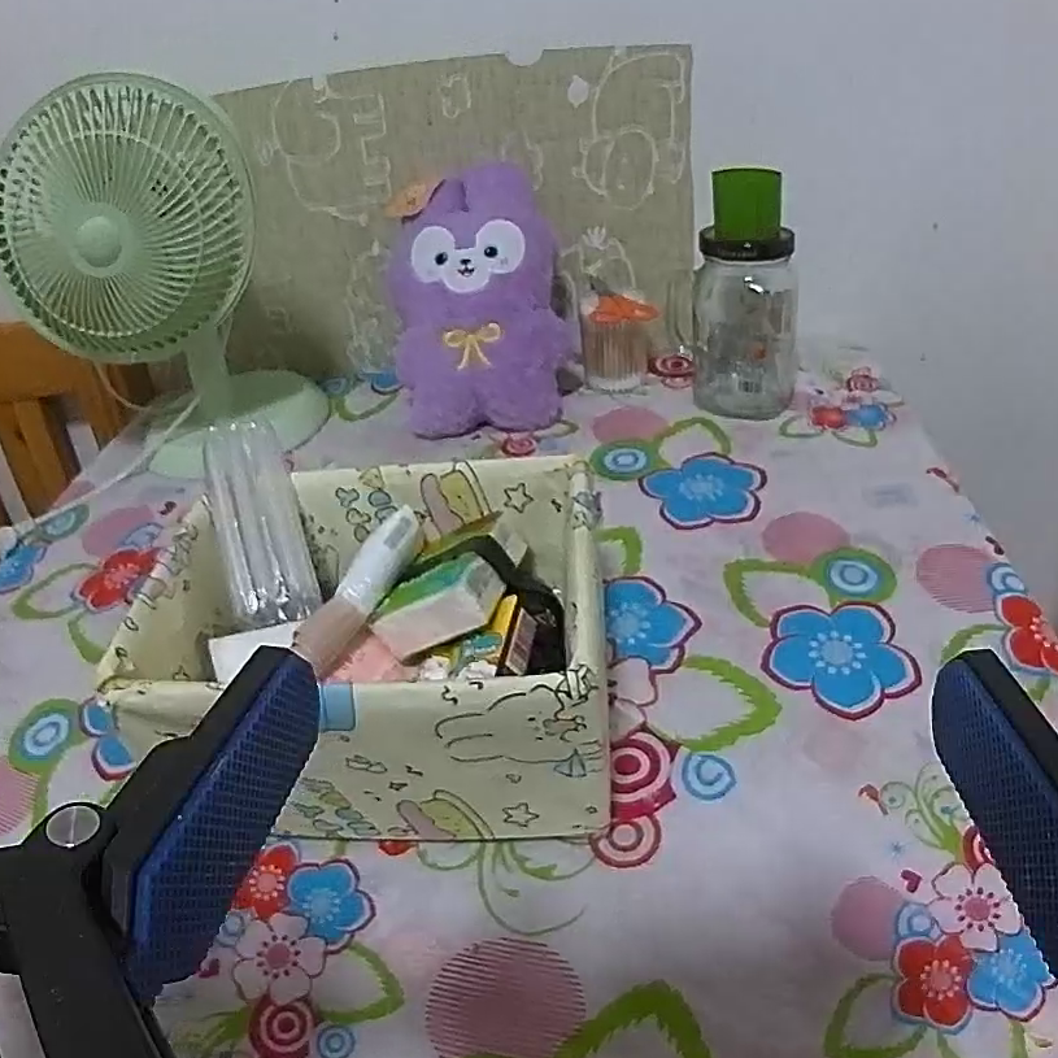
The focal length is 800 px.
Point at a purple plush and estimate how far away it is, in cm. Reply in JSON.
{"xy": [482, 339], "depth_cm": 59.0}
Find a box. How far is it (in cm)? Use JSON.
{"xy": [467, 756], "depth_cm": 26.3}
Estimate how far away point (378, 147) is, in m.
0.642
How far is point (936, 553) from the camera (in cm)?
45.2
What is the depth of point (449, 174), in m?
0.656
